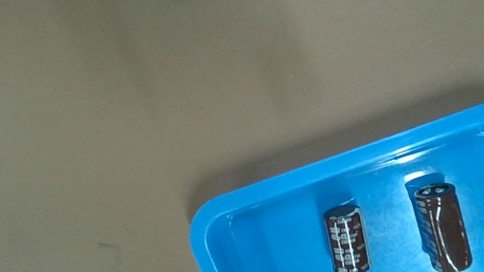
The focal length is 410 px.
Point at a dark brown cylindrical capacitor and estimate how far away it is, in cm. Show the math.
Pixel: (442, 223)
Endpoints: (431, 184), (451, 270)
Apparent size = sqrt((451 - 431)^2 + (270 - 184)^2) = 88 px
Real size ≈ 6.5 cm
Depth = focal length * real size / apparent size = 410 * 6.5 / 88 = 30.3 cm
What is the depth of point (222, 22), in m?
0.302
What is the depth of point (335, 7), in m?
0.295
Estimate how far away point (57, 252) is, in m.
0.352
